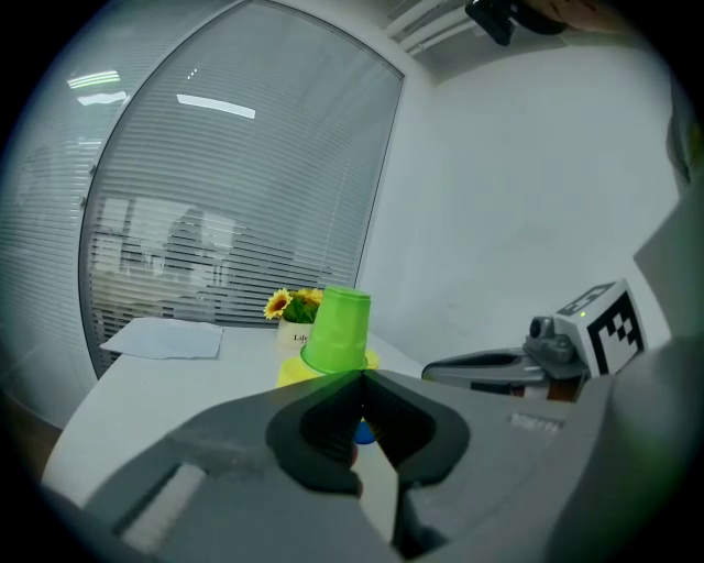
How far back from the lens is the surface at (x=384, y=230)?
about 746 millimeters
how about the surface at (x=499, y=199), is it farther than 1000 millimeters from the camera
no
How far from the camera would you say the surface at (x=366, y=140) is?
about 623 millimeters
If you measured straight from the surface at (x=283, y=159) to the surface at (x=366, y=140) with a ruler, what would you get?
about 413 millimeters
